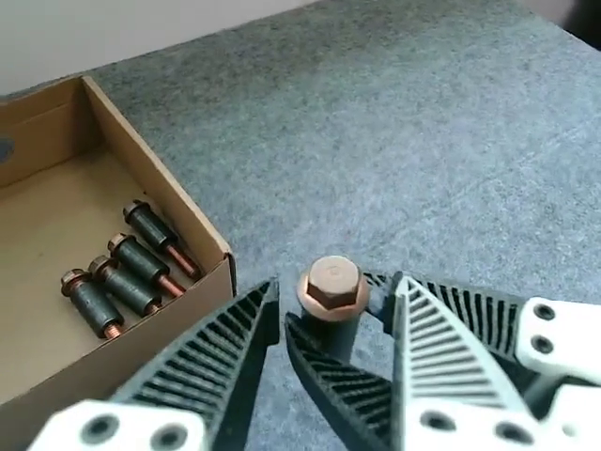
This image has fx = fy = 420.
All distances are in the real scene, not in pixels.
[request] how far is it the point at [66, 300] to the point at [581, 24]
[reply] 121.7 centimeters.
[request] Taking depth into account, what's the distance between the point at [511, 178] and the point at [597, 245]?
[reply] 8.2 centimeters.
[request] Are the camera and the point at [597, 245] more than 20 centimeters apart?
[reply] Yes.
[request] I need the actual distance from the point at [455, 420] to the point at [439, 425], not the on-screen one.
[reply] 0.4 centimeters.
